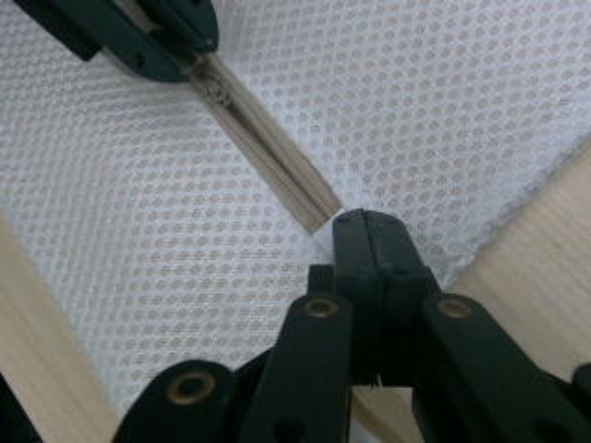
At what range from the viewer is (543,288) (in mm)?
100

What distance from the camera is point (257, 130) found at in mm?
120

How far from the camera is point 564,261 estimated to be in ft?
0.327

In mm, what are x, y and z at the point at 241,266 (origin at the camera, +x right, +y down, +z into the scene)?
(-15, 13, 116)

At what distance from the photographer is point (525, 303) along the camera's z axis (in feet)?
0.329

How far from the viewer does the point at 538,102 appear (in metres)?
0.103

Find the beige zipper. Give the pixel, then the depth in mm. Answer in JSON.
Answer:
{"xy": [276, 167], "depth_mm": 118}

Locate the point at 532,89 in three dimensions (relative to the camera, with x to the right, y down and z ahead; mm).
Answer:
(65, -36, 103)

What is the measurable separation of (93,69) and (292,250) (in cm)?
9.0

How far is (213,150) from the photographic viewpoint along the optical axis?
0.123 m

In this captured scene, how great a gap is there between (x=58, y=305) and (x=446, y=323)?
11.8 centimetres

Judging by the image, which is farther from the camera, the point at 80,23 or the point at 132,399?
the point at 132,399

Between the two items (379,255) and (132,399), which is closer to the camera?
(379,255)

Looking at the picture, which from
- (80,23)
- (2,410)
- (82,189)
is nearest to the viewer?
(80,23)

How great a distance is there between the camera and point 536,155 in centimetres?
10.2

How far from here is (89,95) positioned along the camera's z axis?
5.36 inches

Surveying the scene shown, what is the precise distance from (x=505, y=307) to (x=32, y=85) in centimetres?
16.4

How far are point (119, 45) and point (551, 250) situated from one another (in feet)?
0.385
